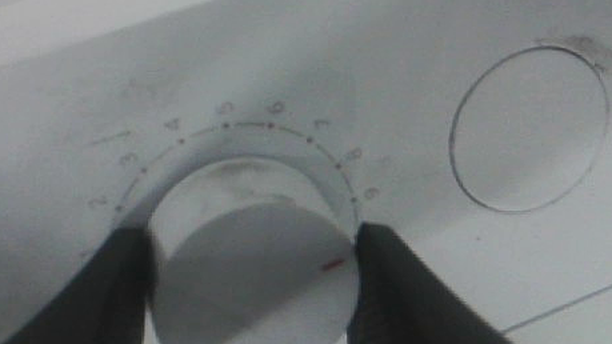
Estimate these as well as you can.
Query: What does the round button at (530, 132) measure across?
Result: Roughly 3.5 centimeters.
